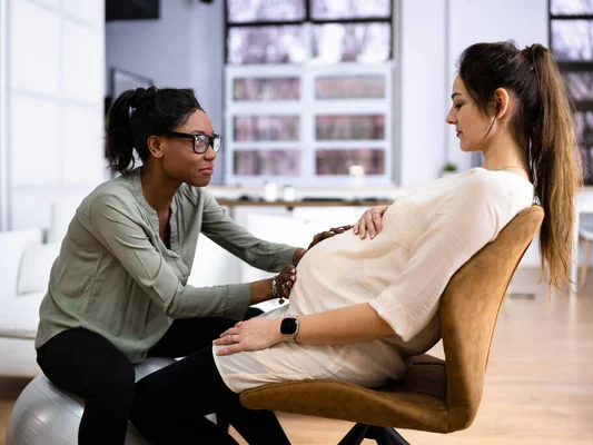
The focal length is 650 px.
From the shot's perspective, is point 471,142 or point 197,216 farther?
point 197,216

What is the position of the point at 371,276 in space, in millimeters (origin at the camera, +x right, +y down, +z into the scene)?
(153, 111, 1330)

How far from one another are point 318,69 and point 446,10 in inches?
71.3

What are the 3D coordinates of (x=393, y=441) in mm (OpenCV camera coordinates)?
(239, 541, 1604)

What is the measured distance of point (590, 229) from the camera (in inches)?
272

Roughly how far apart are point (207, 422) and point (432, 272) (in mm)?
651

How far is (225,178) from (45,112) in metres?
4.60

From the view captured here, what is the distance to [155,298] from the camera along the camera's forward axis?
158 centimetres

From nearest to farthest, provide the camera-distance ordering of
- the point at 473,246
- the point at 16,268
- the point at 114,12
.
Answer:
the point at 473,246 < the point at 16,268 < the point at 114,12

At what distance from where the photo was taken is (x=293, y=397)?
1.29 m

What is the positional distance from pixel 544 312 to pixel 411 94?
3.98 meters

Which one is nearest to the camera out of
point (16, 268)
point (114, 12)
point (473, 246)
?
point (473, 246)

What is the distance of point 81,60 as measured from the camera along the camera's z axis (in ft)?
16.7

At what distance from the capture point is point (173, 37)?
868cm

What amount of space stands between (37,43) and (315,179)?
16.4ft

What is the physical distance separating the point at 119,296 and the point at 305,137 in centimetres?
735

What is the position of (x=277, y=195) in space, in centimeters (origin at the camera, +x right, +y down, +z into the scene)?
(-21, -30, 720)

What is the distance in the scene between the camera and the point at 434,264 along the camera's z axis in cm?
122

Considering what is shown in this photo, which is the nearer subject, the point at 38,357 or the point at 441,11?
the point at 38,357

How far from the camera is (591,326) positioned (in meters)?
4.51

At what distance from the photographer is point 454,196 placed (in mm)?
1230

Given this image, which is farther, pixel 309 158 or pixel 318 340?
pixel 309 158

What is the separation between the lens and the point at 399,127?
8475mm
